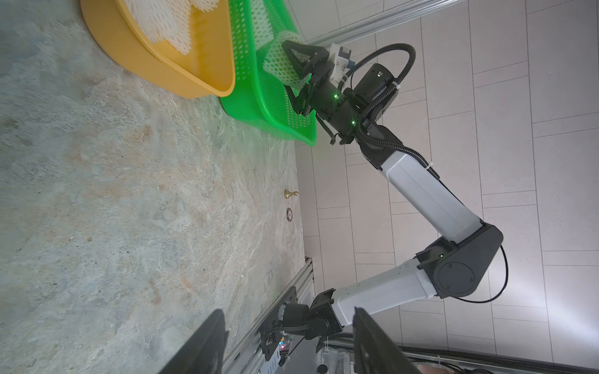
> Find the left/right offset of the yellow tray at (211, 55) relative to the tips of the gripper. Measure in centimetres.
11.4 left
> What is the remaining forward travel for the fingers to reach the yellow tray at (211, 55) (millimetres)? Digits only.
289
